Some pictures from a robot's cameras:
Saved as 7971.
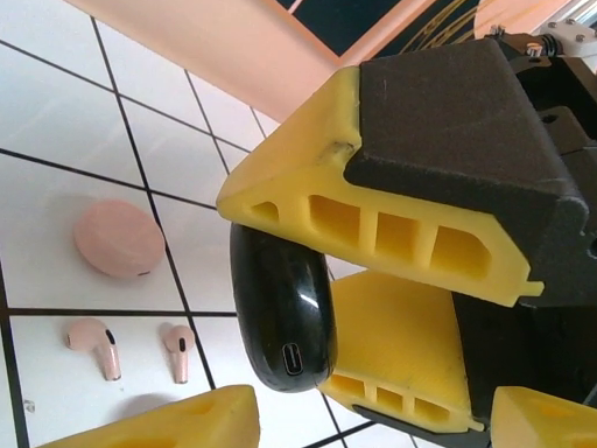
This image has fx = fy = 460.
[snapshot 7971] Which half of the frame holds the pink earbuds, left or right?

left

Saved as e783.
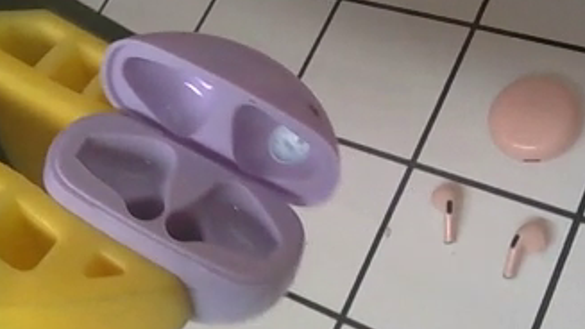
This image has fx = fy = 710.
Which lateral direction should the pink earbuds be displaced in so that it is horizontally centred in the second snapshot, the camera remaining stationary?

left

